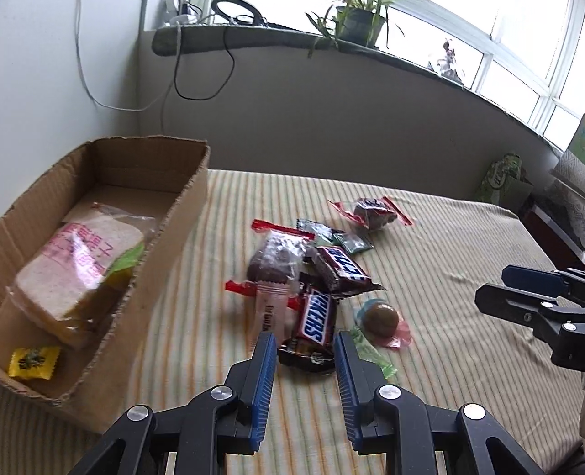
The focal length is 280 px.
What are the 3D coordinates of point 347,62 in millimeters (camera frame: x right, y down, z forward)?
(128, -432, 585)

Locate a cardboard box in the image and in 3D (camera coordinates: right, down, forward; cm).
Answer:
(165, 256), at (-9.0, 1.2, 18.4)

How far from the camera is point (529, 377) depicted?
0.585ft

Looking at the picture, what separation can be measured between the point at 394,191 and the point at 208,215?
26.2 cm

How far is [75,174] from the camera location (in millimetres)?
243

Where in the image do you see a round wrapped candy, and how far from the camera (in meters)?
[382, 319], 0.200 meters

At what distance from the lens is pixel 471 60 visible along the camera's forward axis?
1181mm

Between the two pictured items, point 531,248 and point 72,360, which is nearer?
point 72,360

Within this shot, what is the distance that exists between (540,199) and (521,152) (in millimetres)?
257

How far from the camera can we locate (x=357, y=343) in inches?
7.44

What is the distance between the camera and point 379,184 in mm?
818

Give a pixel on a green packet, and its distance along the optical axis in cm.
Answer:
[126, 258], 13.6 cm

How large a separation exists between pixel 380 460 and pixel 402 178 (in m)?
0.809

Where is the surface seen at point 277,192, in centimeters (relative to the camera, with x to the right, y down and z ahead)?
(-1.8, -5.3, 32.6)

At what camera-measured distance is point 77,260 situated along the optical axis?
0.151m

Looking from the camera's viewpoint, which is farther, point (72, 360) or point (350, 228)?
point (350, 228)

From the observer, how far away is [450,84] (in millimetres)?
620

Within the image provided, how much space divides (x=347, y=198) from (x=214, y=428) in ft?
1.038

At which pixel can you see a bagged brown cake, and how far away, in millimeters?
(276, 258), 202 millimeters

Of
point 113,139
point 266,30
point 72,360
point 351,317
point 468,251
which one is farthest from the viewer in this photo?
point 266,30

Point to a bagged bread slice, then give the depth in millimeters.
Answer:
[78, 270], 147 millimeters

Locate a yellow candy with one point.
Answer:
(34, 362)

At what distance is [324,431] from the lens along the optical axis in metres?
0.140
